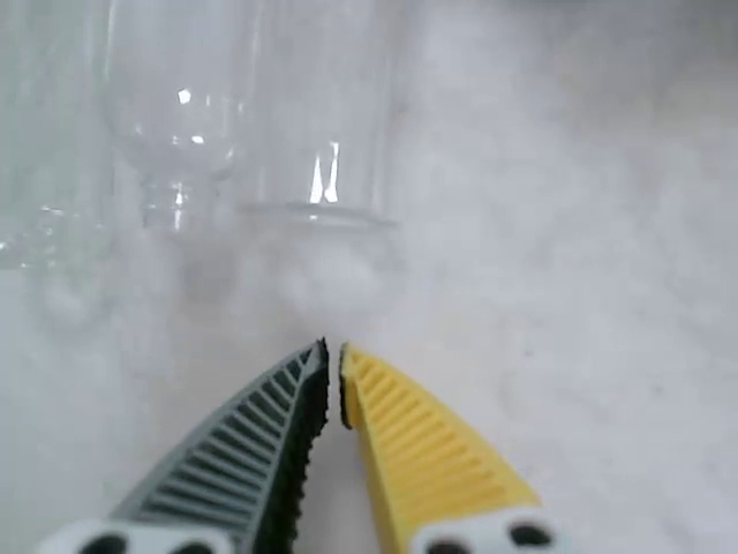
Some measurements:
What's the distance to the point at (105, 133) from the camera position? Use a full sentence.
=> The estimated depth of the point at (105, 133) from the camera is 181 mm.
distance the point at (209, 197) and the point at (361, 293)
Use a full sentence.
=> A straight line from the point at (209, 197) to the point at (361, 293) would be 60 mm long.
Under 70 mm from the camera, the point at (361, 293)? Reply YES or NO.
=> NO
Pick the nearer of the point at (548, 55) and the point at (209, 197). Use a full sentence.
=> Of the point at (548, 55) and the point at (209, 197), the shallower in depth is the point at (548, 55).
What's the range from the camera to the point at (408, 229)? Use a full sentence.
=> The range from the camera to the point at (408, 229) is 143 mm.
